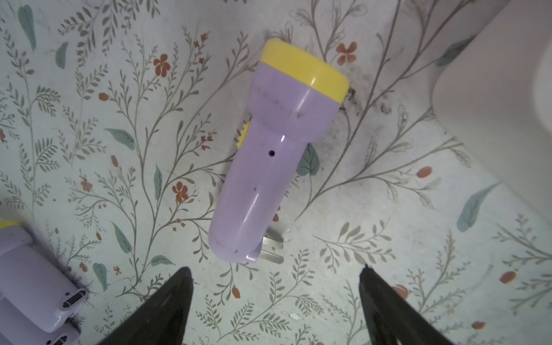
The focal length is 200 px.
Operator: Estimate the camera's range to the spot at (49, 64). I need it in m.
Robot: 0.168 m
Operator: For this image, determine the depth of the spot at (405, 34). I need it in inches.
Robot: 4.1 in
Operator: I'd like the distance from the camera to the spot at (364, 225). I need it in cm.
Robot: 13.4 cm
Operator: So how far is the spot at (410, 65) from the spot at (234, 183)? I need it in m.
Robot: 0.113 m
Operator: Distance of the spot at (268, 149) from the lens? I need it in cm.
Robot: 9.8 cm
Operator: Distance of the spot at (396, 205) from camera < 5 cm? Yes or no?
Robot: no
